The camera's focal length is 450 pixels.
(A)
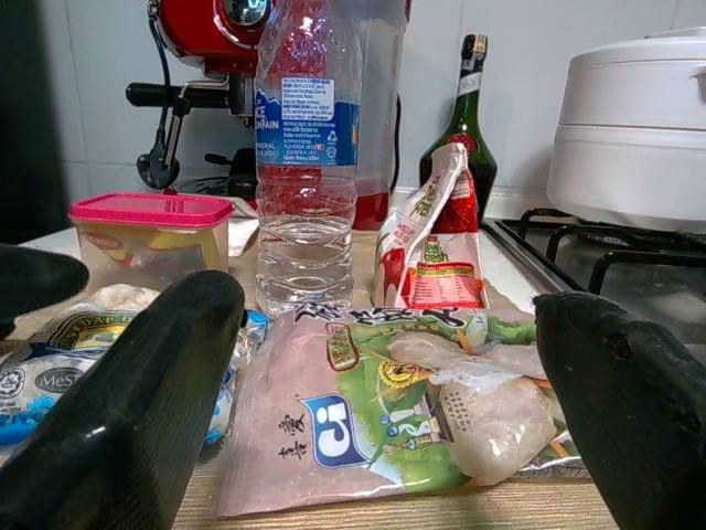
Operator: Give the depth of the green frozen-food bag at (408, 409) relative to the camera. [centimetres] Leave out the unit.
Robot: 15.8
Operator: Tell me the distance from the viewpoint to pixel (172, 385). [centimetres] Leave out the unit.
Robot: 6.5
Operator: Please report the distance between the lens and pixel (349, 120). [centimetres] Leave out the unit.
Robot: 25.1
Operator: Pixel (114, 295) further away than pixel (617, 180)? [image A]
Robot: Nope.
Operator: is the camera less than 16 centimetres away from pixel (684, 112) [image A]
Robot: Nope.
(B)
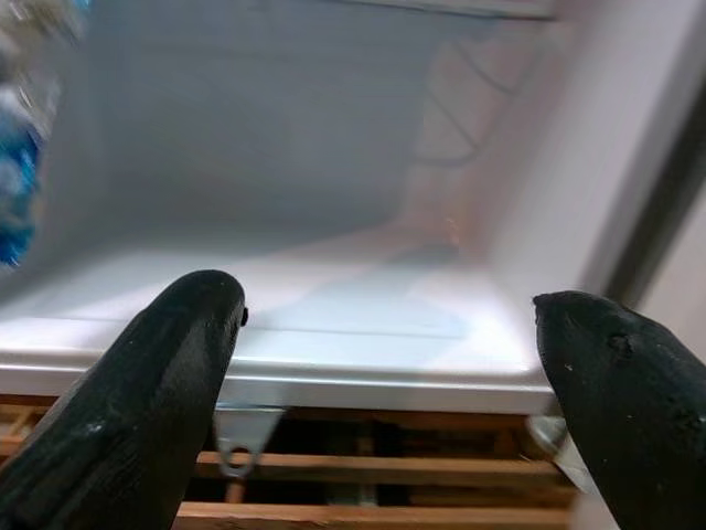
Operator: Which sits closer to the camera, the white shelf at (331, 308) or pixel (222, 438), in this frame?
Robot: pixel (222, 438)
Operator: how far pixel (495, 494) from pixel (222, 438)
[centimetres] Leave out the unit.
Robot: 16.0
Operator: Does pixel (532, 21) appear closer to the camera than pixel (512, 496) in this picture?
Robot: Nope.
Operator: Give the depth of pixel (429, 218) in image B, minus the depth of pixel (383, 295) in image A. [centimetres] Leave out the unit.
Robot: 13.9
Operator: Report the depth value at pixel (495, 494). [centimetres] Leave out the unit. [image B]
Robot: 25.4
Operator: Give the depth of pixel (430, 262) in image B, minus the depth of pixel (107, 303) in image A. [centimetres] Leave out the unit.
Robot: 14.5
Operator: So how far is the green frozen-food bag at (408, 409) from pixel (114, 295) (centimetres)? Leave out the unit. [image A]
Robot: 16.7
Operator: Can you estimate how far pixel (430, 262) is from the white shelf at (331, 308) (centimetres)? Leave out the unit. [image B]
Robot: 10.7
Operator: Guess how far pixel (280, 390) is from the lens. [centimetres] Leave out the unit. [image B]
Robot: 26.0
